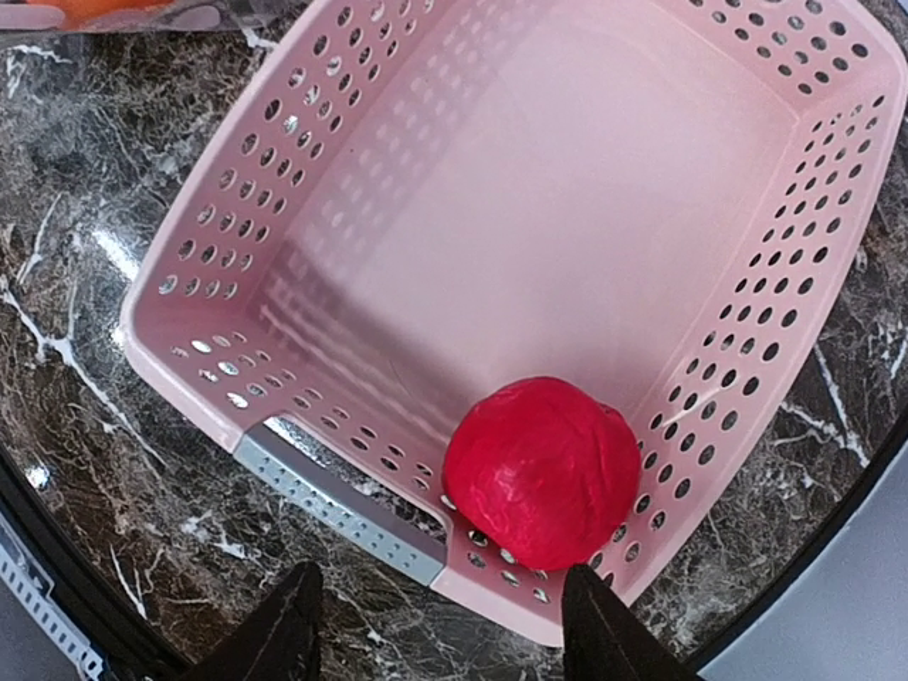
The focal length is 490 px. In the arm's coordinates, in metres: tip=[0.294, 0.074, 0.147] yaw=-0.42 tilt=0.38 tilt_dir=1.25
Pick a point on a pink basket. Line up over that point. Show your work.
Pink basket: at (451, 199)
Going straight down, the gripper lands at: (452, 472)
Error right in the image ≈ -0.001 m
Error up in the image ≈ 0.109 m
Image right, in the arm's axes = (cos(yaw), sin(yaw)) = (cos(-0.42), sin(-0.42)) = (0.913, -0.408)
Image up, in the arm's axes = (-sin(yaw), cos(yaw)) = (0.408, 0.913)
Move = error right * image right + error up * image up = -0.001 * (0.913, -0.408) + 0.109 * (0.408, 0.913) = (0.044, 0.100) m
Goal = tip + move = (0.294, 0.074) + (0.044, 0.100) = (0.338, 0.174) m
Length of the move = sqrt(0.044^2 + 0.100^2) = 0.109 m
Lined up already (within 0.02 m)? 0.109 >= 0.02, so no
